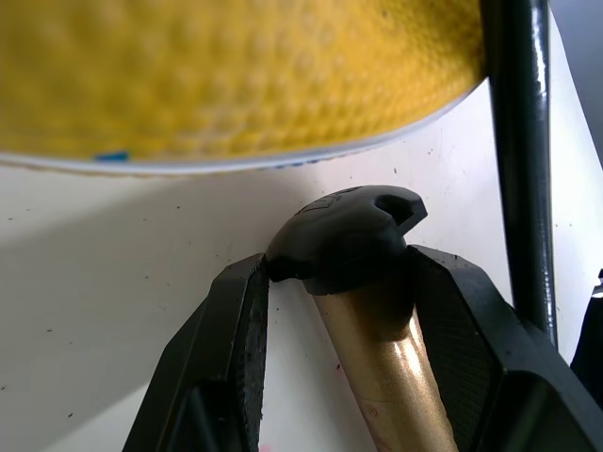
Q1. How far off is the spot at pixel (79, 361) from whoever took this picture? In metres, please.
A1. Roughly 0.079 m from the viewpoint.

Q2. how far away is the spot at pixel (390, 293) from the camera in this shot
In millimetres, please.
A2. It's 90 mm away.

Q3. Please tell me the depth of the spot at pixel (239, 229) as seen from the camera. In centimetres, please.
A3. 10.5 cm.

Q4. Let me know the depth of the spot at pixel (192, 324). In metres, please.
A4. Maybe 0.067 m.

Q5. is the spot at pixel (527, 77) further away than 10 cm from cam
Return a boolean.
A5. False

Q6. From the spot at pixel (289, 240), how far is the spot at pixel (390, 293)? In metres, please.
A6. That's roughly 0.028 m.

